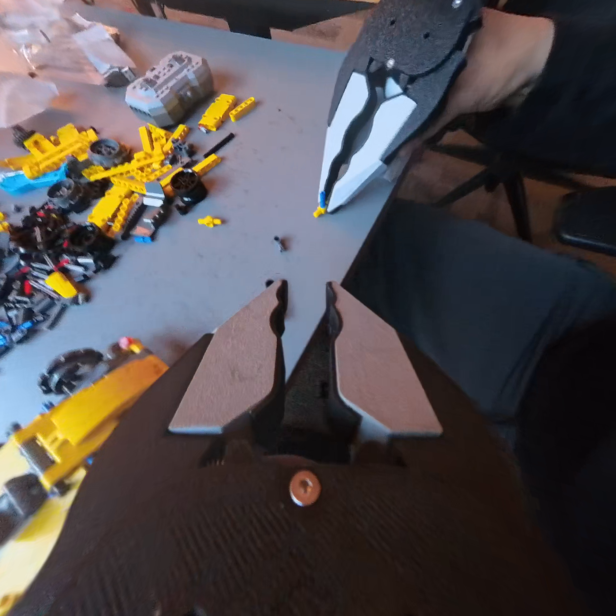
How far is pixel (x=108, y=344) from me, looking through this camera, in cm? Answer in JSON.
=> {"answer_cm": 22.4}
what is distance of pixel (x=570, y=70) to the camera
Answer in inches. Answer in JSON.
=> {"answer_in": 7.9}
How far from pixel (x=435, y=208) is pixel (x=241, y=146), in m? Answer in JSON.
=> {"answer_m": 0.274}
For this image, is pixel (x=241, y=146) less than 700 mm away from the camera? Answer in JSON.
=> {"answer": true}
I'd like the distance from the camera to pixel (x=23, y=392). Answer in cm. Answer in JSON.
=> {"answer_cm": 21.4}
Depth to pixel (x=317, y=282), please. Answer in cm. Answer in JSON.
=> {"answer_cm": 22.9}
